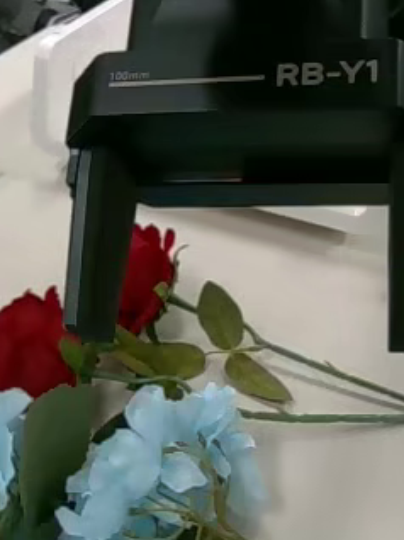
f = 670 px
The spot at pixel <258, 427> has a depth from the camera of 0.465m.
The distance from the camera to the spot at pixel <95, 213> comes out to 0.213m.
The actual distance between the spot at pixel <50, 19> and the spot at pixel <211, 124> is close to 2.372m.
Of the spot at pixel <214, 126> and the spot at pixel <11, 421>, the one nearer the lens is the spot at pixel <214, 126>.
Between the spot at pixel <214, 126> and the spot at pixel <95, 213>, the distance is 0.046m.
Judging by eye, the spot at pixel <211, 124> is 0.200m from the camera.
